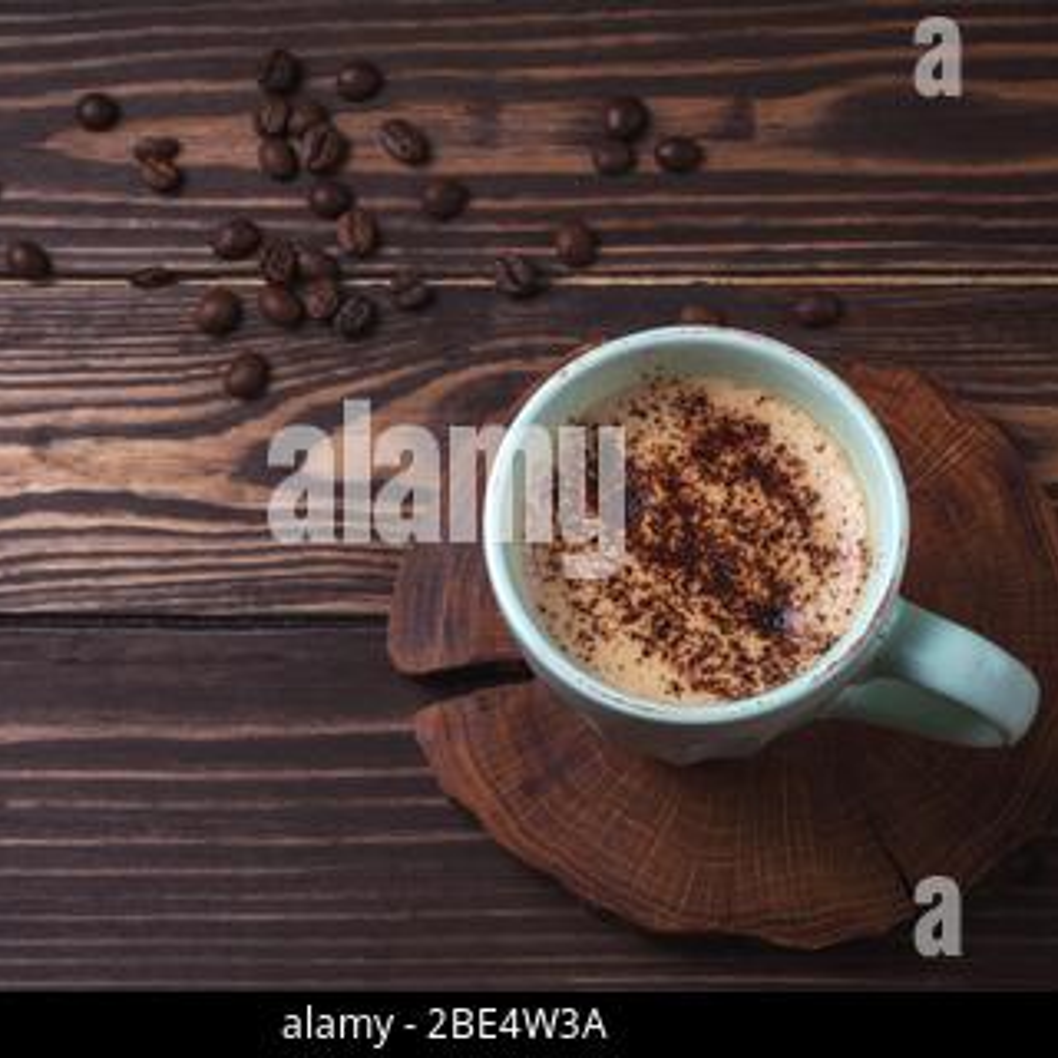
### Less than 100 centimetres between the lens and the ceramic mug at (861, 659)? (Y/N)
Y

### Does the point at (348, 31) appear closer to the camera than the mug handle in this picture? (Y/N)
N

### How far is the wooden slab coaster from where the picture was taken, in centimeters?
That's 64.2 centimetres.

### Could you estimate how far the mug rim is from the camera, in centimeters?
I'd say 57.5 centimetres.

